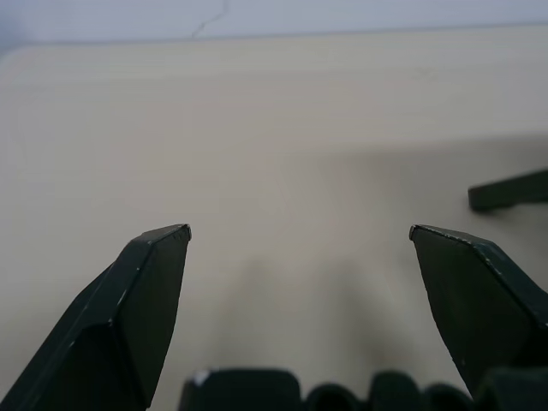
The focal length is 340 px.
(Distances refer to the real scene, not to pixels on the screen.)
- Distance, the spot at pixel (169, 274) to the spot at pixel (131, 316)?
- 0.020 m
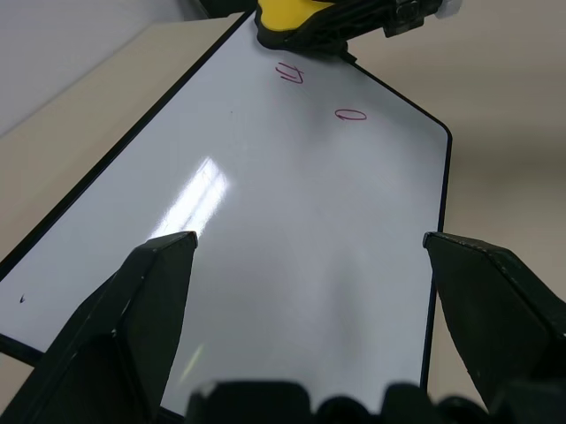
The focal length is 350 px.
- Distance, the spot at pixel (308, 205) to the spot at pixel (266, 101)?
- 0.072 m
